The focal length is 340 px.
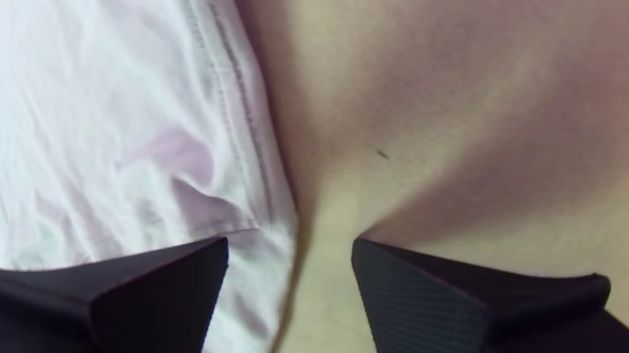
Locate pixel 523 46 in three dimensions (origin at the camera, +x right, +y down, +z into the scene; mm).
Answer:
(57, -34, 73)

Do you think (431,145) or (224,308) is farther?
(224,308)

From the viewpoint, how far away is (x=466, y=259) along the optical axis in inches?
4.08

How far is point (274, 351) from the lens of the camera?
0.526ft

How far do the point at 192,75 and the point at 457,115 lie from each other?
0.086 m

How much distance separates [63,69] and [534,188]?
20.9cm

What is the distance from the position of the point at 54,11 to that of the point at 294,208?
15.9 cm

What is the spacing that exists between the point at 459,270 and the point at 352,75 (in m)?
0.060

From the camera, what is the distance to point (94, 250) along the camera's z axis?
0.552 feet

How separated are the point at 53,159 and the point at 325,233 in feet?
0.584

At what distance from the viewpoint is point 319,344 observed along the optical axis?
14.6cm

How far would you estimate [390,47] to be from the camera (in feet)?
0.281

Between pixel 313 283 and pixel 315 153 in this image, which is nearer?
pixel 315 153

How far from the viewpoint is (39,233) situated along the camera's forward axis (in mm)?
225

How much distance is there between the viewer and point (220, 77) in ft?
0.335

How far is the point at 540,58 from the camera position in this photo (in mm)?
72

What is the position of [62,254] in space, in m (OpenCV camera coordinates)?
(-0.209, 0.069, 0.217)

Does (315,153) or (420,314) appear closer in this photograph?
(420,314)

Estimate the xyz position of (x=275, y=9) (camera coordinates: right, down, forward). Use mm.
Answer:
(-11, -50, 91)

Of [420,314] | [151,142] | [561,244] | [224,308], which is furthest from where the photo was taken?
[224,308]

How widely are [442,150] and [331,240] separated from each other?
0.165ft

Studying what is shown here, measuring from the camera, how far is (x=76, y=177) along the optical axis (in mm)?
161

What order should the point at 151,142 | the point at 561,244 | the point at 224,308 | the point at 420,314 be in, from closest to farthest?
the point at 420,314 → the point at 561,244 → the point at 151,142 → the point at 224,308
